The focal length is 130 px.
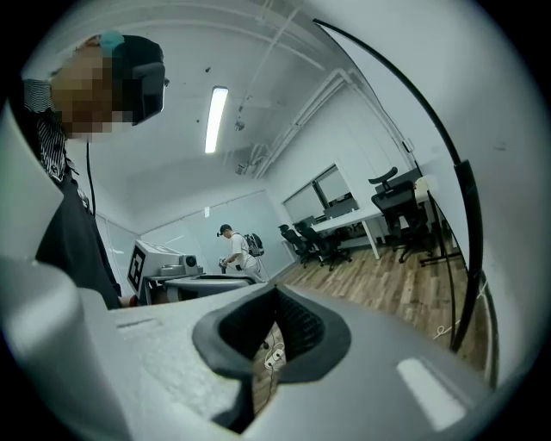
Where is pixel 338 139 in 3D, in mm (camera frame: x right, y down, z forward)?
(1155, -1500, 2096)

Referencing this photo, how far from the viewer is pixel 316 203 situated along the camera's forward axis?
3258 millimetres

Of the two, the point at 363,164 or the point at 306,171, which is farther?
the point at 306,171

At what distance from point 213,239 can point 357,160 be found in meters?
3.544

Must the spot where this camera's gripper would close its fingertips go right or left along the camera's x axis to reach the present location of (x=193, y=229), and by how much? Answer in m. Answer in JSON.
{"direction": "left", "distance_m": 2.056}

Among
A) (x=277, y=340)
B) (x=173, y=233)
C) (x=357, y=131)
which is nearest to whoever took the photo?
(x=277, y=340)

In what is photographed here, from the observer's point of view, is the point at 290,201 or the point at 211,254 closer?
the point at 211,254

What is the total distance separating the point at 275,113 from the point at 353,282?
3690mm

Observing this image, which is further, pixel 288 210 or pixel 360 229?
pixel 288 210

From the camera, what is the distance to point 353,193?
229.8 centimetres

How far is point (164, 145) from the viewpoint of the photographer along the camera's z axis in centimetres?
215.3

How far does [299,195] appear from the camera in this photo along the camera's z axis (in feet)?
11.774

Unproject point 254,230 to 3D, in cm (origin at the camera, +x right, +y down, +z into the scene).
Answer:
(-62.7, 31.4, 356.8)

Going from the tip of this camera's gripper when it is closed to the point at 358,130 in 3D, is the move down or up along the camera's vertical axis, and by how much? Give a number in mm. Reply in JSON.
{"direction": "up", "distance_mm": 1566}

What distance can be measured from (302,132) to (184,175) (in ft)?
10.663

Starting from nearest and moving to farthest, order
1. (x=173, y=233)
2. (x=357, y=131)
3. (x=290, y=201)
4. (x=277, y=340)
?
(x=277, y=340) → (x=357, y=131) → (x=173, y=233) → (x=290, y=201)

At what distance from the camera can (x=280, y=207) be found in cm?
412.0

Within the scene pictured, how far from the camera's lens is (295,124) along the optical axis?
2292mm

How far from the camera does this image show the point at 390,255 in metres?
1.620

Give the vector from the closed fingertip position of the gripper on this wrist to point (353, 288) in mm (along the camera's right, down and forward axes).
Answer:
(1029, 885, 1380)

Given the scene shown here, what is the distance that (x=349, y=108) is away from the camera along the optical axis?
1.679 metres

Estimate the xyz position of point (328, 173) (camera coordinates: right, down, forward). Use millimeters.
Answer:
(1154, -1024, 2744)

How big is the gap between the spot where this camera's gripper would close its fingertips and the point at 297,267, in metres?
3.412

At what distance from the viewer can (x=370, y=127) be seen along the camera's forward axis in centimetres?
159.2

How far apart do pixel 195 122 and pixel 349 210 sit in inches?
143.62

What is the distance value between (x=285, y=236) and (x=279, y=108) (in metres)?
3.003

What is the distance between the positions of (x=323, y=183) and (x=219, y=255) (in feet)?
9.964
